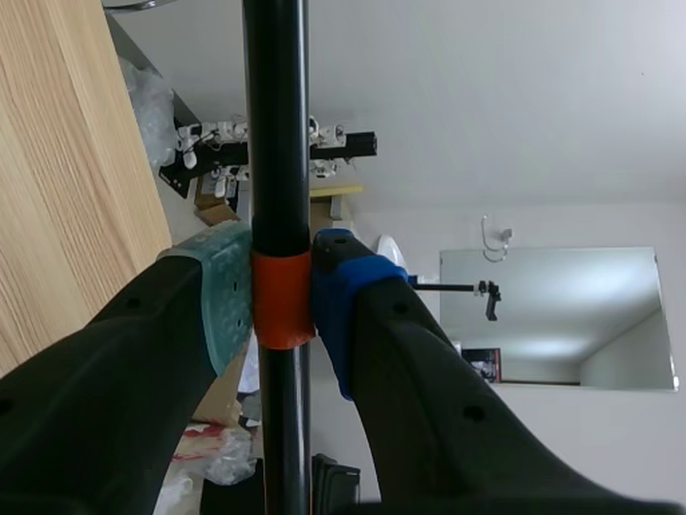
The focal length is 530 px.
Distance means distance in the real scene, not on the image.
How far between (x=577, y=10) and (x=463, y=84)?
412mm

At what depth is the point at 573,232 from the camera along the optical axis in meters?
2.397

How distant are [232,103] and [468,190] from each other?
113.6cm

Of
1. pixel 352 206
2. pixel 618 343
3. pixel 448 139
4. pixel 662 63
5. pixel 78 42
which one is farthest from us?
pixel 352 206

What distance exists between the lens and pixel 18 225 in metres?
0.387

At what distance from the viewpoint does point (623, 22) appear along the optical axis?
1.382 m

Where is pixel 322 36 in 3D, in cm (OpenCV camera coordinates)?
(-6.0, -65.3, 151.4)

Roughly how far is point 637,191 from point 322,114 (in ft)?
4.638

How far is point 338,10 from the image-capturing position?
1414 millimetres

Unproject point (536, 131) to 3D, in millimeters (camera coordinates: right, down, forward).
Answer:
(707, -459, 1899)

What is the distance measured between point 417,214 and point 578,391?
3.472 ft

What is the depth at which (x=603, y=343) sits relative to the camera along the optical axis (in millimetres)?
2337

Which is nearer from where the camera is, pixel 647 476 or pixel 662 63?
pixel 662 63

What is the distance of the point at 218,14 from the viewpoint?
143.2cm

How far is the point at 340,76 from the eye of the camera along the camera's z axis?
1.690 m

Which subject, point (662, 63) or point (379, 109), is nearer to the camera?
point (662, 63)

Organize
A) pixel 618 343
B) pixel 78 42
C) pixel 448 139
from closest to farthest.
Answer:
pixel 78 42
pixel 448 139
pixel 618 343

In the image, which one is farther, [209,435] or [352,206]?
[352,206]

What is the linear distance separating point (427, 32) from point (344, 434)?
1.758 metres

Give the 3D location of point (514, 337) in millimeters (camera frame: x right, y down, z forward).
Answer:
(790, 370, 2452)

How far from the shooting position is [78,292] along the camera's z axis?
451 millimetres

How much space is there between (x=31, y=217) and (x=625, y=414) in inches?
92.94

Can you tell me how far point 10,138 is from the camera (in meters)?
0.377
